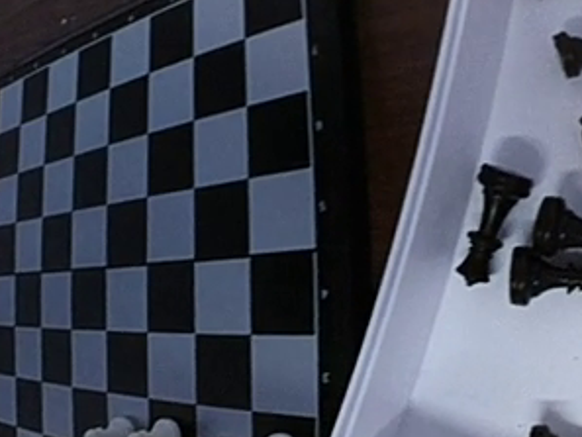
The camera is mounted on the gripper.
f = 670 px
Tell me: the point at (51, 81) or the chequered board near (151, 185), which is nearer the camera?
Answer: The chequered board near (151, 185)
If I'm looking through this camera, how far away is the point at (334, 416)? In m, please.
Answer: 0.241m
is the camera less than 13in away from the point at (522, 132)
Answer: Yep
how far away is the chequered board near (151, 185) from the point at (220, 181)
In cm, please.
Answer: 4.4cm
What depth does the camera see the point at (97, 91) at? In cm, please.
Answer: 34.9cm
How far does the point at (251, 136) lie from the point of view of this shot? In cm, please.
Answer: 27.9cm
